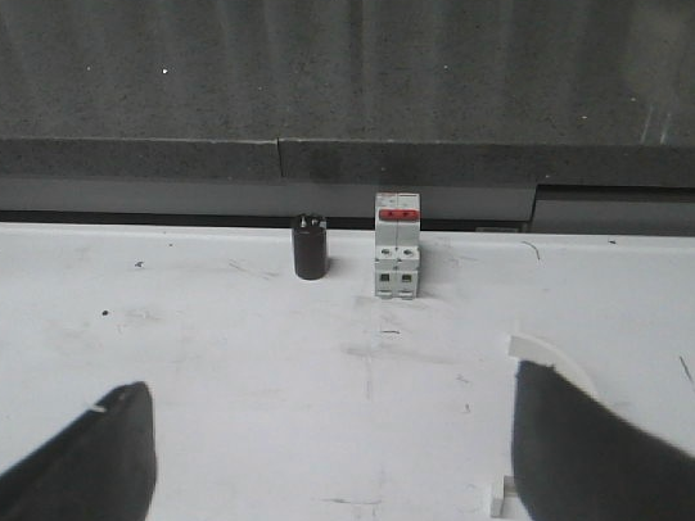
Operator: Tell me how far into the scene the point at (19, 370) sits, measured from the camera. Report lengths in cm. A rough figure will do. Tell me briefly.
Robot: Relative to the camera, the point at (19, 370) sits at a depth of 46 cm.
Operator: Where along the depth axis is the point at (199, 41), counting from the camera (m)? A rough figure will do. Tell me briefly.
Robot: From the lens, the point at (199, 41) is about 0.72 m away.
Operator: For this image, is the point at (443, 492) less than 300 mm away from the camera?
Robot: no
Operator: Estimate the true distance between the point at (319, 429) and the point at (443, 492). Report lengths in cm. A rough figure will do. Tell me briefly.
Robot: The point at (319, 429) and the point at (443, 492) are 9 cm apart.
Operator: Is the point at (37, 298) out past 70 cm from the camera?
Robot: no
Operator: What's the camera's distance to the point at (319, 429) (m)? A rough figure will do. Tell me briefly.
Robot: In camera coordinates, the point at (319, 429) has a depth of 0.42 m.
